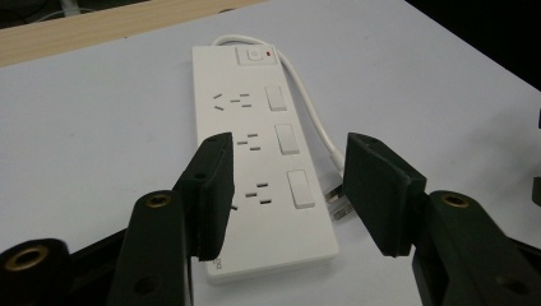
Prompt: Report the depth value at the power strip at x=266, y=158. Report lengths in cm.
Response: 20.9 cm

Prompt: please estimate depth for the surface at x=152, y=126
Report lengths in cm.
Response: 24.4 cm

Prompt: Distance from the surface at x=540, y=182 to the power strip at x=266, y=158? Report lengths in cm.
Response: 19.2 cm

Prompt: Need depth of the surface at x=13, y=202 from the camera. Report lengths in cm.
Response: 19.6 cm

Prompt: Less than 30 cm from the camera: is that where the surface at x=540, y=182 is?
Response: Yes

